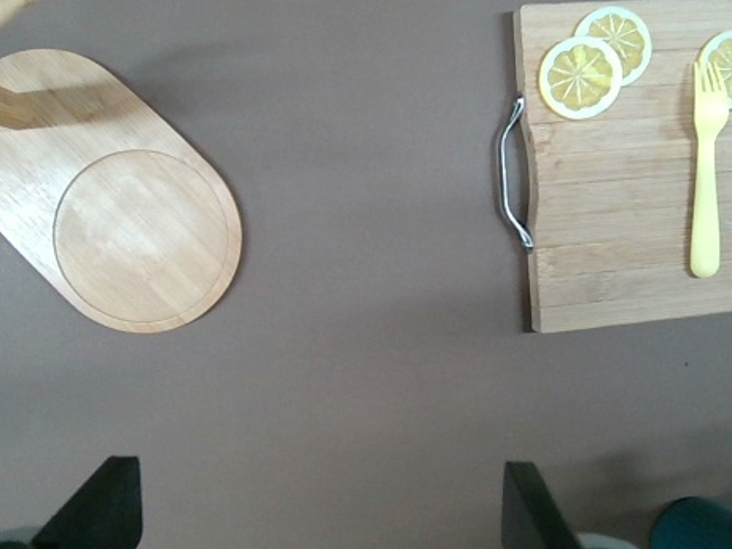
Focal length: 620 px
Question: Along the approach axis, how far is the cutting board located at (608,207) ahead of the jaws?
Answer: 11.8 inches.

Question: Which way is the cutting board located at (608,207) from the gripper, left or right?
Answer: Right.

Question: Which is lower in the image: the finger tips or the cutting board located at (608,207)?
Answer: The finger tips.

